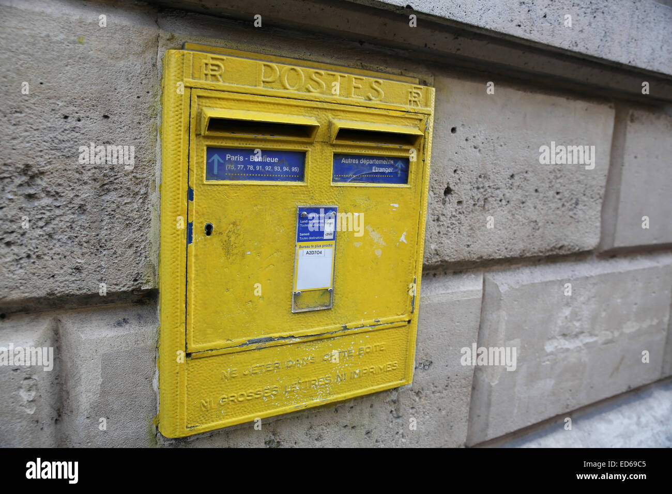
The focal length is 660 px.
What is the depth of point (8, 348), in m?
1.078
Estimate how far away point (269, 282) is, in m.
1.180
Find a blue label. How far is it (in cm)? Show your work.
Location: (254, 165)
Endpoints: (205, 163), (305, 167)
Apparent size = √((305 − 205)² + (167 − 163)²) = 100 px
Actual size ≈ 16.9 cm
Depth = focal length × actual size / apparent size = 660 × 16.9 / 100 = 111.5 cm
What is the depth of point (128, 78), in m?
1.104
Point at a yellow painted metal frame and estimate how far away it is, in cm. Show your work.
Location: (177, 221)
Endpoints: (228, 425), (284, 57)
Apparent size = √((284 − 228)² + (425 − 57)²) = 372 px
Actual size ≈ 63.5 cm
Depth = focal length × actual size / apparent size = 660 × 63.5 / 372 = 112.7 cm
